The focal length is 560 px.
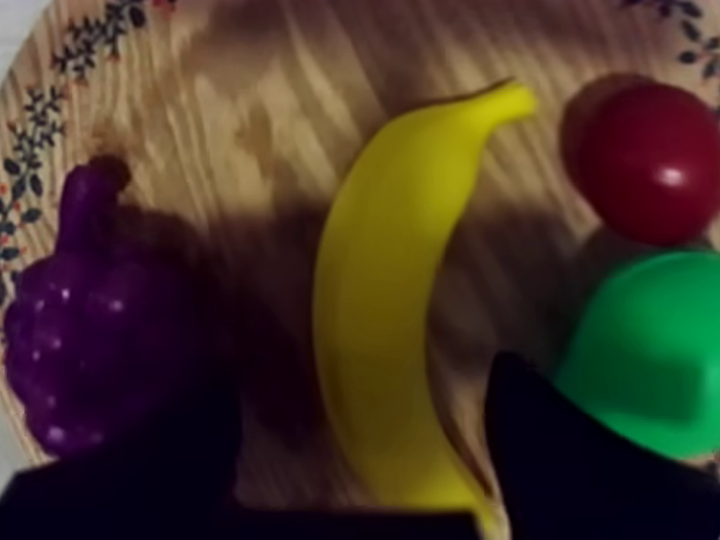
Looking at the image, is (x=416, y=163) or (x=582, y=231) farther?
(x=582, y=231)

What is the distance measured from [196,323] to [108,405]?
0.112 ft

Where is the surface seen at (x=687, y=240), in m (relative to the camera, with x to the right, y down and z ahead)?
(0.091, -0.008, 0.136)

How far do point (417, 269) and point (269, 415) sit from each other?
0.261ft

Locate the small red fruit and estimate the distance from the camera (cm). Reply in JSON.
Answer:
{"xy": [648, 157], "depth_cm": 12.6}

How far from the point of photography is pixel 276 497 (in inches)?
7.48

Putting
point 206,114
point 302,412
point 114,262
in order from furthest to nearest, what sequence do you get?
point 302,412, point 206,114, point 114,262

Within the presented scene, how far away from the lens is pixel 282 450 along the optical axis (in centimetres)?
18.6

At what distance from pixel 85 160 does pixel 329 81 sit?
8.1 centimetres

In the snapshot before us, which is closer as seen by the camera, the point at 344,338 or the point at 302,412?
the point at 344,338

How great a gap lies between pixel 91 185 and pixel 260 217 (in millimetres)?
53

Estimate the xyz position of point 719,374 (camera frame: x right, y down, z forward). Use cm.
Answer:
(9.2, 2.7, 12.0)

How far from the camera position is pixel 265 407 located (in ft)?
0.599

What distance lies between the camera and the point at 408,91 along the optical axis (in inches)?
6.32

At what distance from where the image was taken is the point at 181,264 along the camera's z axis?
0.171 m

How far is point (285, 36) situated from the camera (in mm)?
155

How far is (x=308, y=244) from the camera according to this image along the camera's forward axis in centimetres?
17.1

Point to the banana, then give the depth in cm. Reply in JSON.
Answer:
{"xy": [382, 287], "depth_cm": 13.9}

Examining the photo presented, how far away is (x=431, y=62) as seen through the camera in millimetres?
158

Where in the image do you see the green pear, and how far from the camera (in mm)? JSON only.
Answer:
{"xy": [670, 352], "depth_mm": 126}
